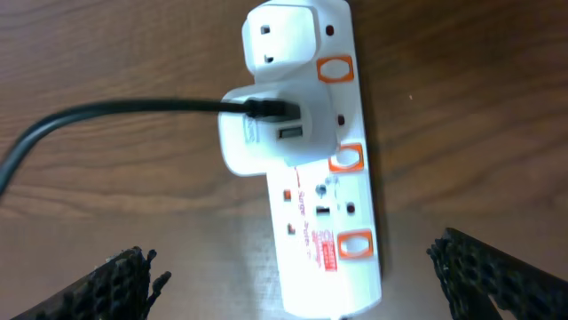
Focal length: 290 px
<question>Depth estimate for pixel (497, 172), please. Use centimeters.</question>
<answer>Around 17.2 centimeters.</answer>
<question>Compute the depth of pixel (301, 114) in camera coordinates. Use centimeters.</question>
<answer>About 14.7 centimeters.</answer>
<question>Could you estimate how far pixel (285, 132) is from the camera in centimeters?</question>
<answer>That's 15.3 centimeters.</answer>
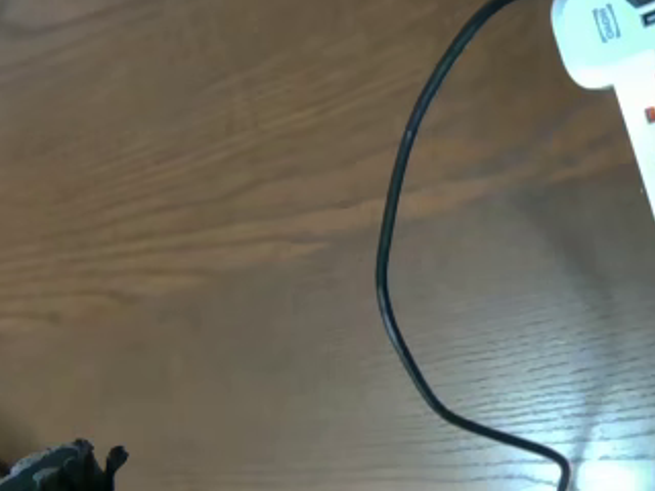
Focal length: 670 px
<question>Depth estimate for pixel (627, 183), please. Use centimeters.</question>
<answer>Around 33.4 centimeters.</answer>
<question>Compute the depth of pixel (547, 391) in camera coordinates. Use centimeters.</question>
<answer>About 37.5 centimeters.</answer>
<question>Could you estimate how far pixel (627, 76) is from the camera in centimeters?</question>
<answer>That's 28.3 centimeters.</answer>
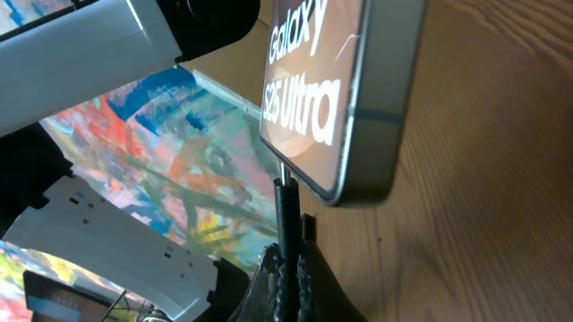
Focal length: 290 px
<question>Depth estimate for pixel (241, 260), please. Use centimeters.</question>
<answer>Around 134.7 centimeters.</answer>
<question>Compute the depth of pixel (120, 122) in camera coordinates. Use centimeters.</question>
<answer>About 90.8 centimeters.</answer>
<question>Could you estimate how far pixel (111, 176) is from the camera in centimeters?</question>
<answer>That's 106.4 centimeters.</answer>
